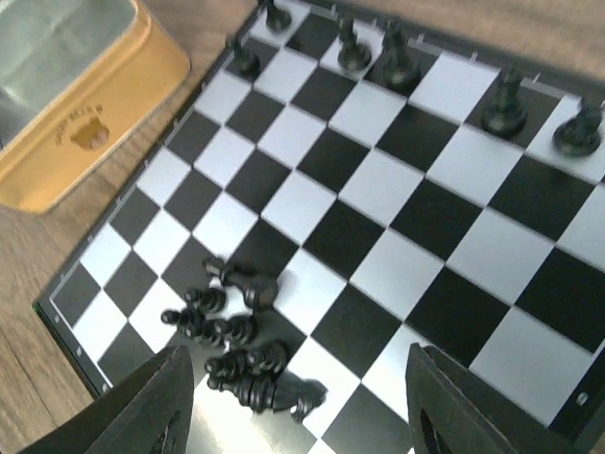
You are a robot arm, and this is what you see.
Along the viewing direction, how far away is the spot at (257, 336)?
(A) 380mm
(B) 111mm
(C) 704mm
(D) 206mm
(D)

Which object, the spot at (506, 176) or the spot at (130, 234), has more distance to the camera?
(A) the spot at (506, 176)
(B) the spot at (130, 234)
(B)

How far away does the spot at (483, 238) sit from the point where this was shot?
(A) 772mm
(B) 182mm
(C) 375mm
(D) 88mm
(B)

